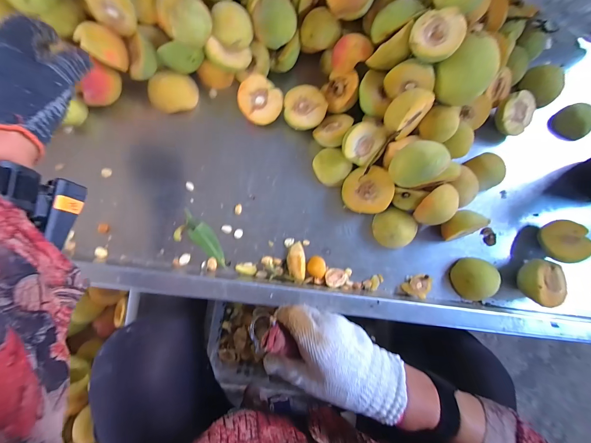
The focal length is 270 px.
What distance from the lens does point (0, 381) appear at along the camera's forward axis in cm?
16.1

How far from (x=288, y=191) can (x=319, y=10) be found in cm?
26.2

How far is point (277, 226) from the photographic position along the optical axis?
414 millimetres

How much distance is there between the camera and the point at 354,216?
1.382 feet

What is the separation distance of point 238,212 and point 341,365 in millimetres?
252

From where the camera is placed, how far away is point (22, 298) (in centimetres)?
19.6

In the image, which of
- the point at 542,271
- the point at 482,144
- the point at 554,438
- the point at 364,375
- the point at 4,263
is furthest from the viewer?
the point at 554,438

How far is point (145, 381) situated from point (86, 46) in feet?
1.38

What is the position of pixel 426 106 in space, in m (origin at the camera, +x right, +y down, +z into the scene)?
(0.173, -0.152, 0.354)

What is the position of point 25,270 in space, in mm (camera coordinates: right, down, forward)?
(-201, 37, 201)

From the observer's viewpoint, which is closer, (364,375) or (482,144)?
(364,375)

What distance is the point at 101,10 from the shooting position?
13.63 inches

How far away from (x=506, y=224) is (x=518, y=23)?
337 mm

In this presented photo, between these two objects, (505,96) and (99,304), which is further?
(99,304)

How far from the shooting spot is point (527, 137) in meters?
0.66

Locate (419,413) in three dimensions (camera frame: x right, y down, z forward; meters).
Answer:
(0.119, 0.185, 0.259)

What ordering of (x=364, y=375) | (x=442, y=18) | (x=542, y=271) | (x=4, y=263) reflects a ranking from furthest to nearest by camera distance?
(x=542, y=271) > (x=442, y=18) > (x=364, y=375) > (x=4, y=263)

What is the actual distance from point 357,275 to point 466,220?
16.9 cm

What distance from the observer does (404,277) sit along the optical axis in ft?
1.35

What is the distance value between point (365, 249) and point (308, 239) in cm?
8.9

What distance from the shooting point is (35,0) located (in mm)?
333

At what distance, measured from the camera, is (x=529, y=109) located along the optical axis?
0.43 meters

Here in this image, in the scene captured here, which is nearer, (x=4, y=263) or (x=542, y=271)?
(x=4, y=263)
